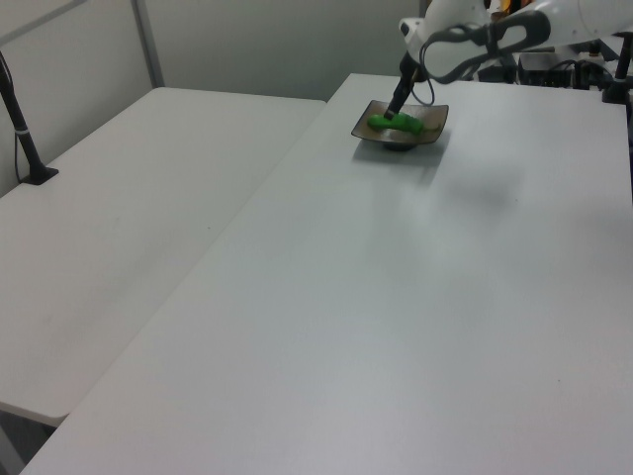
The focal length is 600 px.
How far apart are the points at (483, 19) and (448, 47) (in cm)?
11.9
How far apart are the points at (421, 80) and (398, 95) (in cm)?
6.3
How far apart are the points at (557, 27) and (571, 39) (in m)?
0.035
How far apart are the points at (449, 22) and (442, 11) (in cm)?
2.6
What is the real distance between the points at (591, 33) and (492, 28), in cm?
16.6
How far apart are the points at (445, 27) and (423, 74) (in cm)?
13.6
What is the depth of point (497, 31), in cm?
107.5
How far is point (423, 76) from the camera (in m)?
1.353
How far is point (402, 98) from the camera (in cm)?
137.0
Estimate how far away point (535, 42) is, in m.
1.046
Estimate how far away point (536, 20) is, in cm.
102.9
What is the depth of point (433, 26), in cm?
124.1
